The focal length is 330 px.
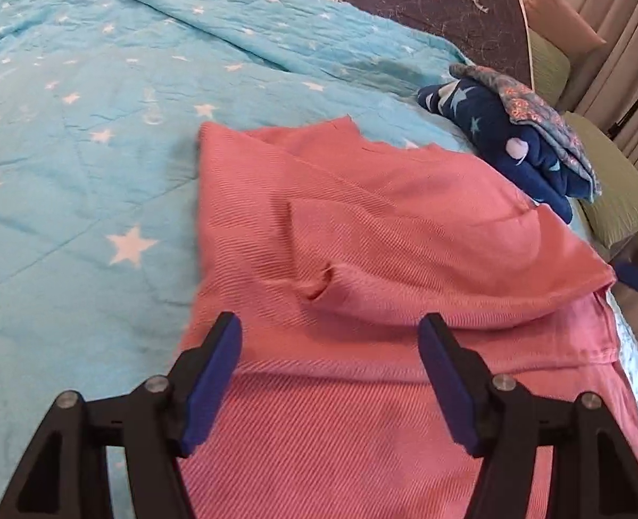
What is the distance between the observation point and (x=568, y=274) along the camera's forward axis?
0.765 feet

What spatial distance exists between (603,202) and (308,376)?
1.059m

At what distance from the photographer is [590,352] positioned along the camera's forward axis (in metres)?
0.196

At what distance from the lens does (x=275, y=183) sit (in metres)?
0.187

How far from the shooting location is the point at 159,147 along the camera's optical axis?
7.88 inches

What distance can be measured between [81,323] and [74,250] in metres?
0.043

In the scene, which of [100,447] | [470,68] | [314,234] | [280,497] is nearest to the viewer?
[100,447]

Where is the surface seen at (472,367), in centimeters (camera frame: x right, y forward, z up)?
(4.4, 8.4, -3.2)

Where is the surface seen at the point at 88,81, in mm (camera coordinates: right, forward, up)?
(-235, 231, 172)

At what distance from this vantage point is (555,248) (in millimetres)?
261

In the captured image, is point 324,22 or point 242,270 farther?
point 324,22

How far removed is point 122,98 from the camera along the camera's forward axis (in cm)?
22.2

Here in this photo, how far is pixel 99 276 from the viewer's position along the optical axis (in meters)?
0.136

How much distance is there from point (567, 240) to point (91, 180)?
41.8 cm

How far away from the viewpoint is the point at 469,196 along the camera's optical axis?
0.269 metres

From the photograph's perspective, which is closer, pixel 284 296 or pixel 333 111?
pixel 284 296

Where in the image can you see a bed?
(50, 123)

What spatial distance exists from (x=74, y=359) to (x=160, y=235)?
0.268ft
